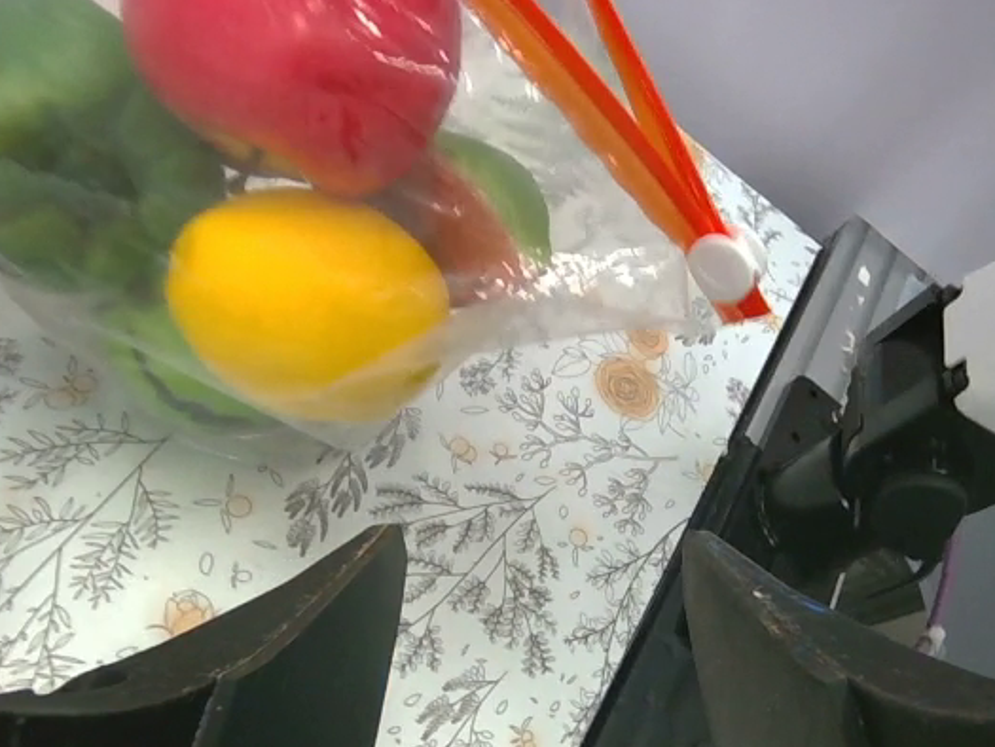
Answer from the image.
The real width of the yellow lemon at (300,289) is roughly 0.070m.
